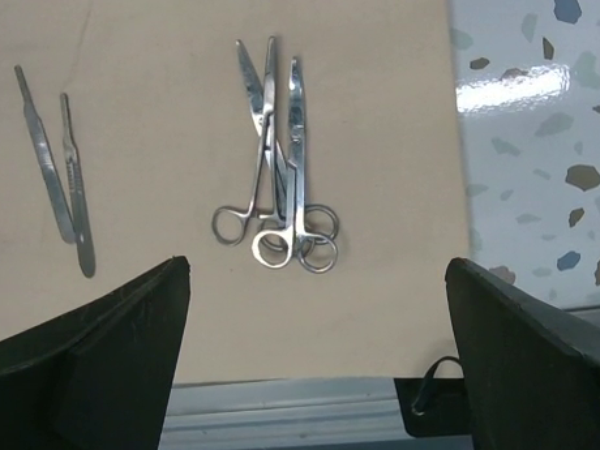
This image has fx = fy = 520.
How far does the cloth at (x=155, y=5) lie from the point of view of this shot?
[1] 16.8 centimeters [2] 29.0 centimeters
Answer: [2] 29.0 centimeters
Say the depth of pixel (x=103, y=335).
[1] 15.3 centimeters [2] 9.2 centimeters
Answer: [2] 9.2 centimeters
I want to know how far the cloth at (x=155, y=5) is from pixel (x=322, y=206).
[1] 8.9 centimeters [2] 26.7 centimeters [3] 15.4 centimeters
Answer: [3] 15.4 centimeters
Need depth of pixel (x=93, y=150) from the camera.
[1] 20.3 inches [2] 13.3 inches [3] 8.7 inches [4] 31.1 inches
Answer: [2] 13.3 inches
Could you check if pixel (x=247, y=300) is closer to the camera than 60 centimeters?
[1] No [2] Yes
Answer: [2] Yes
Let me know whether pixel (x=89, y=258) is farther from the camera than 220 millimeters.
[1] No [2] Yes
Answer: [2] Yes
